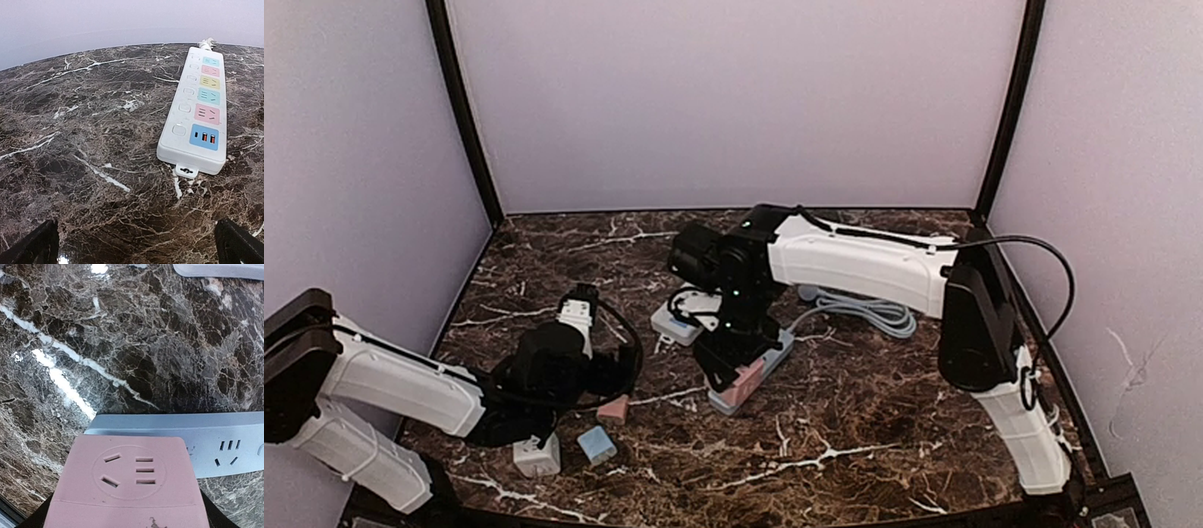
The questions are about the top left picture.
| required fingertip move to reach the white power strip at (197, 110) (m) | 0.080 right, 0.017 up and 0.170 forward |
